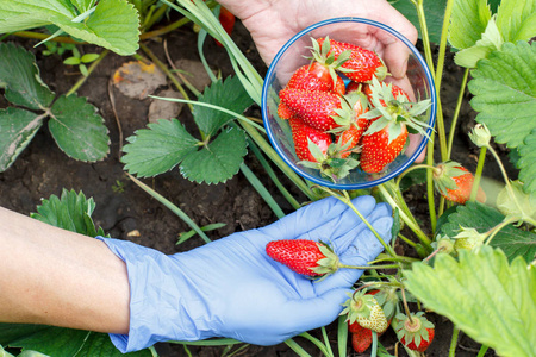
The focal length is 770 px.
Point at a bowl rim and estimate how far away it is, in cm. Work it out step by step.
Position in the image: (326, 180)
Edge pixels: (261, 112), (436, 98)
Size in the image = √((436 − 261)² + (112 − 98)²) = 176 px
True size ≈ 12.6 cm
Distance from the camera = focal length × true size / size in the image = 770 × 12.6 / 176 = 55.1 cm
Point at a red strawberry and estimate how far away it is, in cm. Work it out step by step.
Position in the image: (388, 124)
Edge pixels: (373, 171), (400, 88)
Size in the image = √((400 − 373)² + (171 − 88)²) = 87 px
True size ≈ 5.9 cm
Distance from the camera = focal length × true size / size in the image = 770 × 5.9 / 87 = 52.2 cm
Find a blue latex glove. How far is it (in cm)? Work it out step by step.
Position in the image: (247, 280)
Edge pixels: (111, 334), (390, 239)
Size in the image = √((390 − 111)² + (334 − 239)²) = 295 px
True size ≈ 22.4 cm
Distance from the camera = focal length × true size / size in the image = 770 × 22.4 / 295 = 58.5 cm
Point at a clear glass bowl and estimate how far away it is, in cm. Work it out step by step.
Position in the image: (298, 60)
Edge pixels: (266, 76), (432, 126)
Size in the image = √((432 − 266)² + (126 − 76)²) = 173 px
True size ≈ 13.1 cm
Distance from the camera = focal length × true size / size in the image = 770 × 13.1 / 173 = 58.3 cm
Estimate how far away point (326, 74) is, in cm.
55.1
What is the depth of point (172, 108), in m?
0.69
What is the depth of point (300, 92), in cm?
53.8
